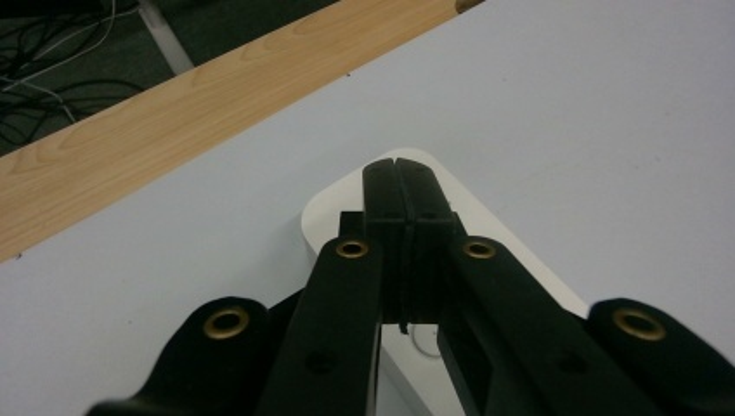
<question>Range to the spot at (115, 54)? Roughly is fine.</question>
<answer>Approximately 129 centimetres</answer>
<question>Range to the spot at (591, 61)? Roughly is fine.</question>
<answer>Approximately 24 centimetres</answer>
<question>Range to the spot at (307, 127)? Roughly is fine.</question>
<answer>Approximately 22 centimetres</answer>
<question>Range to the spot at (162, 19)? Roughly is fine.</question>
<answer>Approximately 138 centimetres</answer>
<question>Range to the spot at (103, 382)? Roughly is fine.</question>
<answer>Approximately 15 centimetres</answer>
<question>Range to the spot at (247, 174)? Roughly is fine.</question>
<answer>Approximately 20 centimetres</answer>
